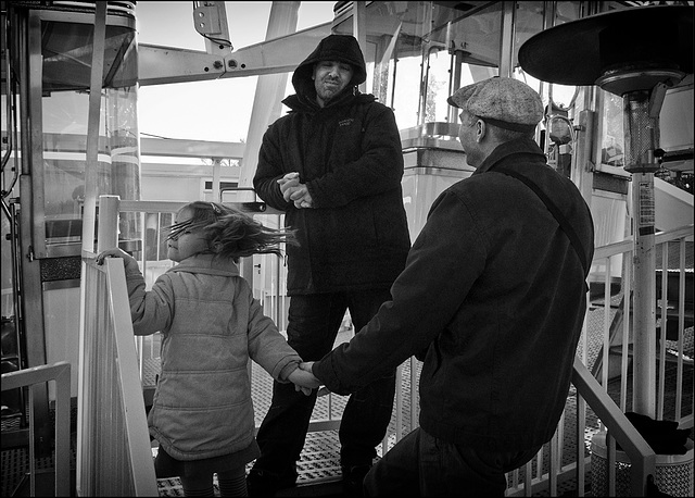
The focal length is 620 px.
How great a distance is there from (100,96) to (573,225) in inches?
75.1

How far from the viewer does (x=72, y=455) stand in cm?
262

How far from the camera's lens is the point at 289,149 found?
195cm

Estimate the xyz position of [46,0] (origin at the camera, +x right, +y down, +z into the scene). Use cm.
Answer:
(-133, -109, 274)

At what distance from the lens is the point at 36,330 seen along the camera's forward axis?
9.36 feet

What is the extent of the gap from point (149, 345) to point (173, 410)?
5.65ft

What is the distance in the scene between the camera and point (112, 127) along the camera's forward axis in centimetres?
317

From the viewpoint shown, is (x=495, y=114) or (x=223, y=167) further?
(x=223, y=167)

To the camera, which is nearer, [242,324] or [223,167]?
[242,324]

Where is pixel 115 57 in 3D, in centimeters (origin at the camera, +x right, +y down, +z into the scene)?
(-118, -98, 318)

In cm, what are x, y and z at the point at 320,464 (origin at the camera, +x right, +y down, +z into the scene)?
(-10, 78, 225)

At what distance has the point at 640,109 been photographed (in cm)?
197

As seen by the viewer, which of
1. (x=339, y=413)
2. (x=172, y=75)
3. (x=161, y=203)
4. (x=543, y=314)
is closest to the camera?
(x=543, y=314)

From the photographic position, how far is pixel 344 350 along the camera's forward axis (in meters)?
1.33

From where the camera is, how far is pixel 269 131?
198 cm

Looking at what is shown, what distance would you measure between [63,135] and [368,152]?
1904 millimetres

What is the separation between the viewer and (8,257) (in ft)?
10.5

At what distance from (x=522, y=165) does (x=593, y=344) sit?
3.12 m

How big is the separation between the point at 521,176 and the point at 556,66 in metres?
0.89

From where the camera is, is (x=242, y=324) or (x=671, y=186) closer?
(x=242, y=324)

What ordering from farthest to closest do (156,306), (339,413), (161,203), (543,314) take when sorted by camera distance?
(339,413) → (161,203) → (156,306) → (543,314)

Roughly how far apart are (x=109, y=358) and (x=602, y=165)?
307 centimetres

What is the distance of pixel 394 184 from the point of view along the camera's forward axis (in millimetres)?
1906
